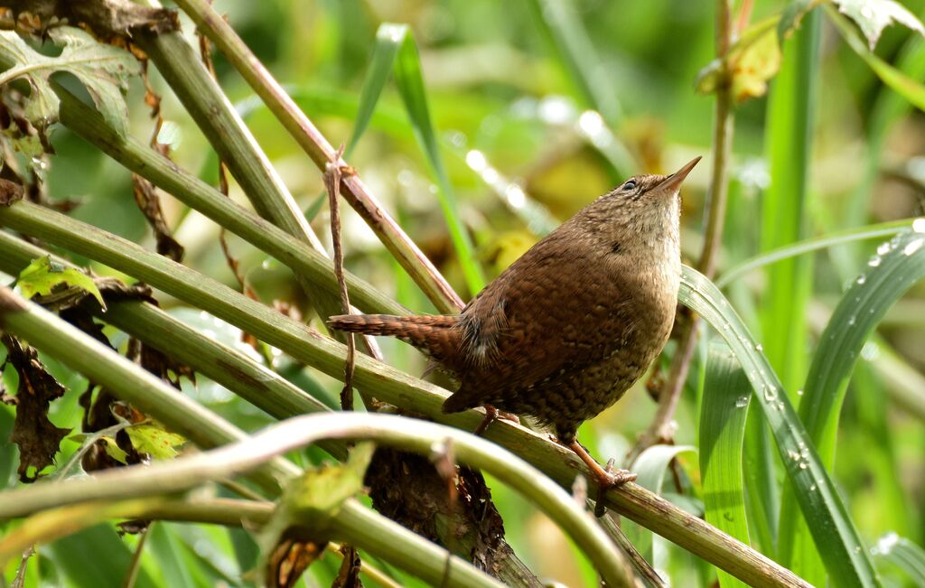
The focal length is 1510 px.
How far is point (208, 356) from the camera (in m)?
0.303
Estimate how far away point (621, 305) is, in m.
0.362
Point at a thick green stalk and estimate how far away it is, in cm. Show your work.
Pixel: (217, 206)
Edges: (55, 89), (406, 312)
Size in pixels = √((406 - 55)² + (312 - 89)²) = 416 px
Physical size ≈ 8.9 cm
Distance from the camera = focal length · physical size / size in pixels = 1510 · 8.9 / 416 = 32.3 cm
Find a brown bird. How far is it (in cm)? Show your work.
Pixel: (565, 315)
Edges: (445, 401), (697, 160)
Size in pixels = √((697 - 445)² + (401 - 160)²) = 349 px
Physical size ≈ 8.4 cm
Distance from the camera = focal length · physical size / size in pixels = 1510 · 8.4 / 349 = 36.3 cm
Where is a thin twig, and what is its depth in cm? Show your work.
Pixel: (334, 205)
Edges: (341, 144), (350, 408)
Size in pixels = √((350 - 341)² + (408 - 144)²) = 264 px
Physical size ≈ 5.4 cm
Distance from the camera = focal length · physical size / size in pixels = 1510 · 5.4 / 264 = 30.9 cm
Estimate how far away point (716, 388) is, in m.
0.332
